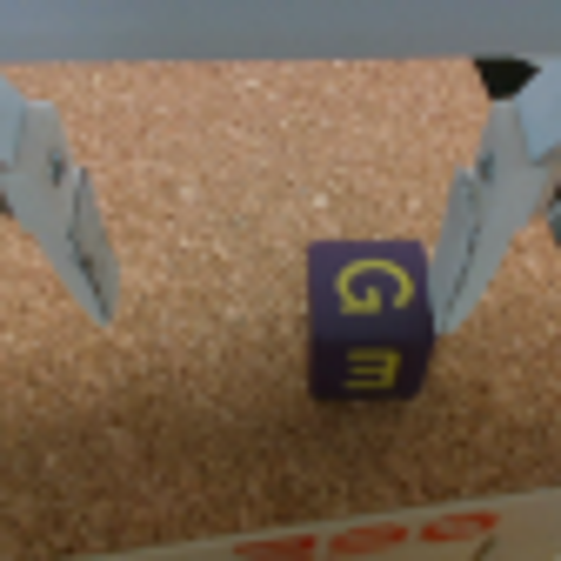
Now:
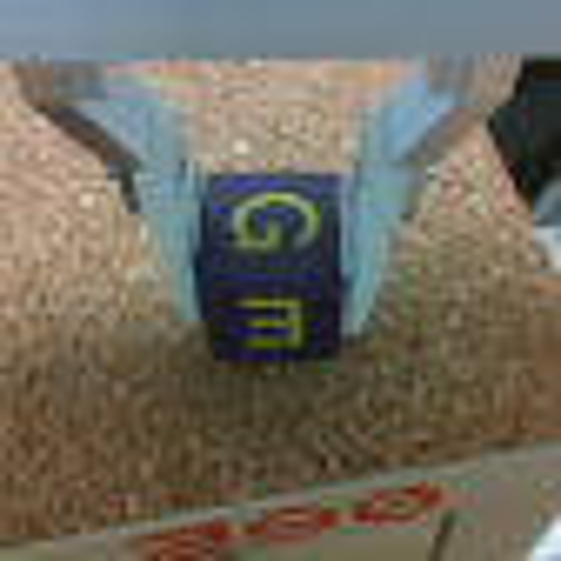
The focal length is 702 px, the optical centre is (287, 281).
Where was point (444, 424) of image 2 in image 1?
[510, 461]
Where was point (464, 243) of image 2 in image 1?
[521, 303]
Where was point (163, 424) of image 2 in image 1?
[266, 448]
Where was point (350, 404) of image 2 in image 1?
[428, 439]
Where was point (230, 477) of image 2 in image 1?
[327, 498]
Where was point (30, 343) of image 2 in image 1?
[144, 370]
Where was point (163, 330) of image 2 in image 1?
[261, 365]
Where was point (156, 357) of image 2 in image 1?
[256, 388]
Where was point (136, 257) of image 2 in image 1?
[232, 296]
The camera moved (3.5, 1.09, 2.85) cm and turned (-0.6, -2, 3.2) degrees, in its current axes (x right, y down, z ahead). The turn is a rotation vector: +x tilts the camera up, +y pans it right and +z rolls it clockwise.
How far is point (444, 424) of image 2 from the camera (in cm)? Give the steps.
In image 1: (510, 461)
Lens distortion: small
With the camera's turn undone = (510, 461) rotated by (0.6, 2, -3.2) degrees = (546, 442)
Parallax in x = 546 - 444 = 102 px
Pixels from centre = 546 - 287 = 259 px
Depth = (focal length * move right - pixels from centre * move ahead) / parallax = (702 * 3.5 - 259 * 2.85) / 102 = (2457 - 738.15) / 102 = 1718.85 / 102 = 16.9 cm
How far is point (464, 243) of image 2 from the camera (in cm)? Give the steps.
In image 1: (521, 303)
Lens distortion: small
With the camera's turn undone = (521, 303) rotated by (0.6, 2, -3.2) degrees = (549, 282)
Parallax in x = 549 - 464 = 85 px
Pixels from centre = 549 - 287 = 262 px
Depth = (focal length * move right - pixels from centre * move ahead) / parallax = (702 * 3.5 - 262 * 2.85) / 85 = (2457 - 746.7) / 85 = 1710.3 / 85 = 20.1 cm
